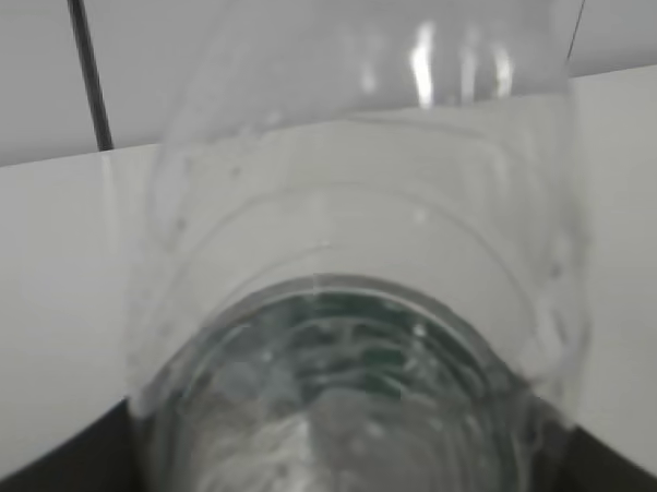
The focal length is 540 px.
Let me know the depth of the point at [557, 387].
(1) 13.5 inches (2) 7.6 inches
2
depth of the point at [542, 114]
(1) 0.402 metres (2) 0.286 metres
1
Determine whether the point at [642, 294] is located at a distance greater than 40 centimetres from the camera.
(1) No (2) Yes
1
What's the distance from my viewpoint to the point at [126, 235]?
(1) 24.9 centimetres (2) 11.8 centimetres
1
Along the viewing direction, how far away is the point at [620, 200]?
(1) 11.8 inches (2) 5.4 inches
1
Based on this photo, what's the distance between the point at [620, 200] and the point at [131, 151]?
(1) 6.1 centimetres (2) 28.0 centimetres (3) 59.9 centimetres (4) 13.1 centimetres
2
